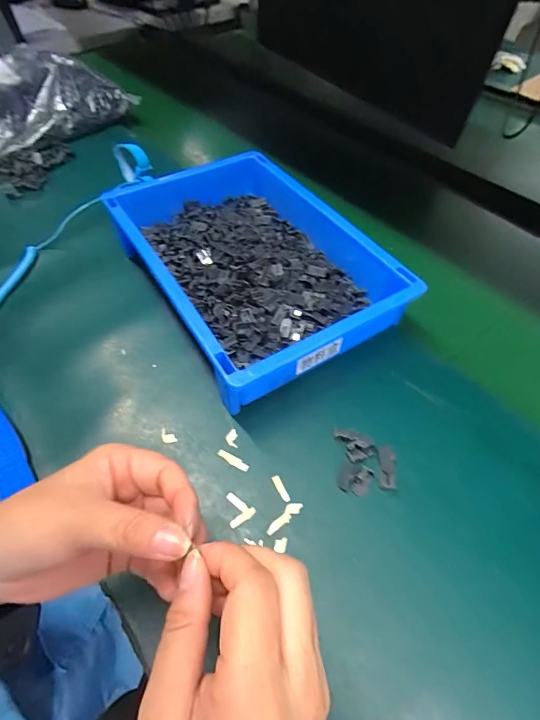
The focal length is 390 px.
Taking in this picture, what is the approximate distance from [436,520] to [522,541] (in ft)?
0.211

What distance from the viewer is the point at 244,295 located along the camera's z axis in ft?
1.286

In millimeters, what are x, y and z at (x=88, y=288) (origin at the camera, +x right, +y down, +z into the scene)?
(-220, -87, 467)

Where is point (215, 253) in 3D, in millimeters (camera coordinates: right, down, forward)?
(-61, -119, 430)

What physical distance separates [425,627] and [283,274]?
12.85 inches

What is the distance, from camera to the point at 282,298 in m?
0.395

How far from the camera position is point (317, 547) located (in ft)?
0.949

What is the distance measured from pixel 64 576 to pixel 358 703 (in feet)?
0.635

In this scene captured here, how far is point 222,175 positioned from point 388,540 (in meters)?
0.441

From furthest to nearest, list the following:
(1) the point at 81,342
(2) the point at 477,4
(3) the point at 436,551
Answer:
(2) the point at 477,4 > (1) the point at 81,342 > (3) the point at 436,551

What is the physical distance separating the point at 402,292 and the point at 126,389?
0.281 m

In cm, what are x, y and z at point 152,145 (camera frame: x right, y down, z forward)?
(-23.6, -43.2, 77.4)

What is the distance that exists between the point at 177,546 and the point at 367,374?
245 mm

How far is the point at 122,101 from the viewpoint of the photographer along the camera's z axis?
2.261ft

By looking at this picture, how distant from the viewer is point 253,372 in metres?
0.298

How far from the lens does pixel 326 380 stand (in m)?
0.363

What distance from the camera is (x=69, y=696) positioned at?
27.9cm

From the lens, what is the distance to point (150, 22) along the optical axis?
115.9 centimetres

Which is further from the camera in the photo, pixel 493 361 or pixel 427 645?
pixel 493 361

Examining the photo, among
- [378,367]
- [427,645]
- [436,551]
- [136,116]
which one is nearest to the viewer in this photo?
[427,645]

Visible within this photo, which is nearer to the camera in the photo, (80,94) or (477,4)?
(477,4)

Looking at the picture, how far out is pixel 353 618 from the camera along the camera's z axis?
0.263 meters

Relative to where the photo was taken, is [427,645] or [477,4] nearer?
[427,645]
